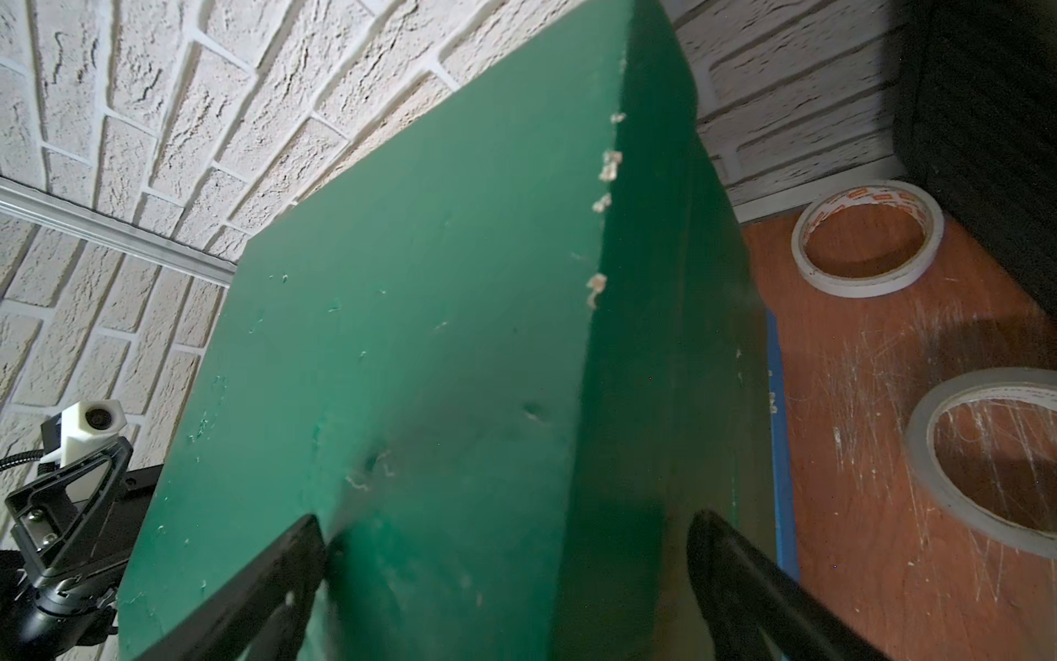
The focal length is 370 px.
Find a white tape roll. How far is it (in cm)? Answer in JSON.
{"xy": [893, 194], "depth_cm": 30.4}
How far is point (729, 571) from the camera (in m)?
0.080
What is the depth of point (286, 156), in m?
0.428
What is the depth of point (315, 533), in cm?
8.4
